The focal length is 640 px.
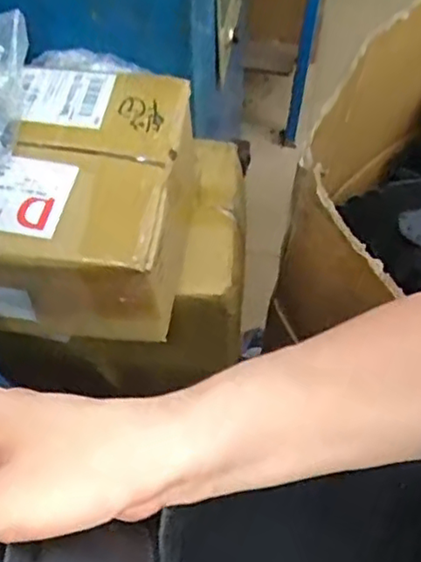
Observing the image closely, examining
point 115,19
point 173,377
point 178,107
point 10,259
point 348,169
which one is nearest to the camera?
point 10,259

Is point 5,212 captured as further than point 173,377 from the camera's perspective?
No

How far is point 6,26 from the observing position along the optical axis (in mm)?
568

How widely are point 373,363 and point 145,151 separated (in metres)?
0.348

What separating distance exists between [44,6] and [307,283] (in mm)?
398

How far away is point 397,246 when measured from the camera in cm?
89.9

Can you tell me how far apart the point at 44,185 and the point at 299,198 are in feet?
0.829

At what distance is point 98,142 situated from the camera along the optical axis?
0.585 metres

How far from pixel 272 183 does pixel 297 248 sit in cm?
81.1

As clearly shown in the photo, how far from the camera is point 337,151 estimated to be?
4.870ft

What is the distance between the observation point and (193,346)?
735 millimetres

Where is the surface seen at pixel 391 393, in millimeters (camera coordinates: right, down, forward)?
(84, 52, 289)

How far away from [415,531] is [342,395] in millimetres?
225

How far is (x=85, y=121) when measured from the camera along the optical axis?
0.601 meters

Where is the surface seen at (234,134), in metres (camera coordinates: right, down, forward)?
(0.056, -0.328, 1.479)

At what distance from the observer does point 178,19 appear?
26.38 inches

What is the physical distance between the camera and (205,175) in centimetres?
72.3

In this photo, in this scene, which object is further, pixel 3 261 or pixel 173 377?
pixel 173 377

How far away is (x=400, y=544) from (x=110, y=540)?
272 millimetres

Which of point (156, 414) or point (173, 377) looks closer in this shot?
point (156, 414)

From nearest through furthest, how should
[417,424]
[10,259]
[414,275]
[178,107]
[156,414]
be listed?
[156,414], [417,424], [10,259], [178,107], [414,275]

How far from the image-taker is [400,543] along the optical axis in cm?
44.4

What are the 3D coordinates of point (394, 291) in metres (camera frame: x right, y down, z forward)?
(0.163, 0.009, 0.561)
